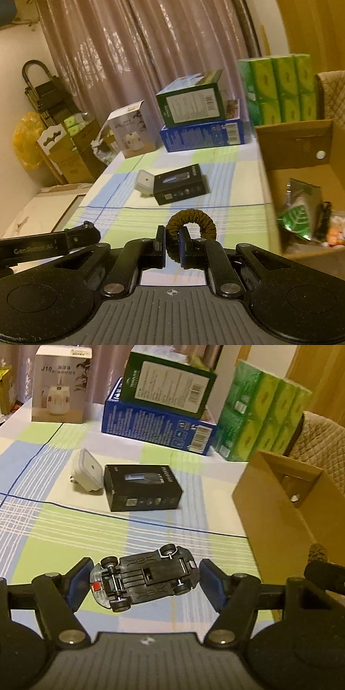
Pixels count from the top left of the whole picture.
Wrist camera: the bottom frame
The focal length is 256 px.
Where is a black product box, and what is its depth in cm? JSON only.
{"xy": [142, 488], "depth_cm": 42.4}
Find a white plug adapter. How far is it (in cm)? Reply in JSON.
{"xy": [86, 469], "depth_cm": 41.6}
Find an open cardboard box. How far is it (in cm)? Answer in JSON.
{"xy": [274, 497], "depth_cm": 38.3}
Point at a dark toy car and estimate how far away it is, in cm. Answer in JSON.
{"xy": [144, 579], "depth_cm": 13.0}
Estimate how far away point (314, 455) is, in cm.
77.1
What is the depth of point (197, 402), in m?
0.559
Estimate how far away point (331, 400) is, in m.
0.685
